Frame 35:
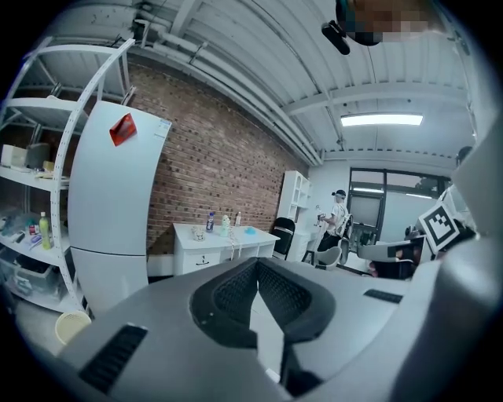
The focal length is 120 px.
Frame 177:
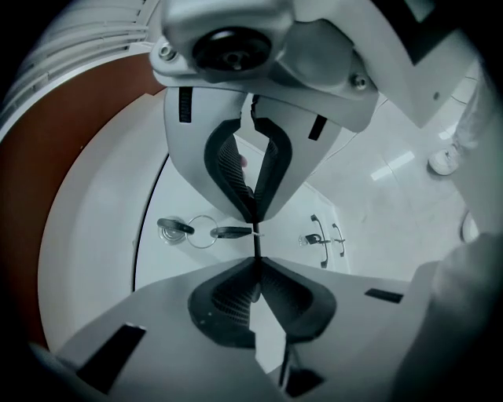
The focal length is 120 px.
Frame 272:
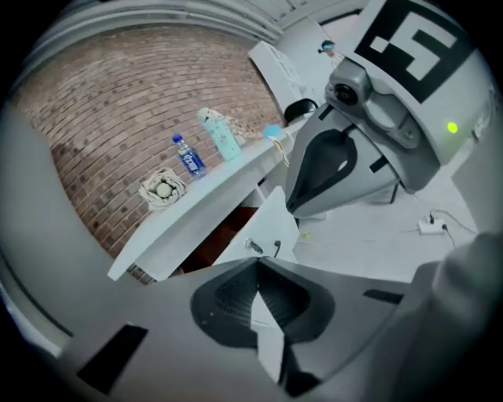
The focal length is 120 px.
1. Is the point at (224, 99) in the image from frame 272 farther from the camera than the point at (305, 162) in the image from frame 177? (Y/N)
Y.
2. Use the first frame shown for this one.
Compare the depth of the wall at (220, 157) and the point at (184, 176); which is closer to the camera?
point at (184, 176)
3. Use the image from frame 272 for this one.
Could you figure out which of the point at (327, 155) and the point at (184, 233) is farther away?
point at (184, 233)
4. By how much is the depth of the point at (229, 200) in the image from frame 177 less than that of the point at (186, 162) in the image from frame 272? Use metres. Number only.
0.34
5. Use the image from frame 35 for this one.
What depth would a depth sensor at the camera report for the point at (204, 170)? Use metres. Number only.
1.33
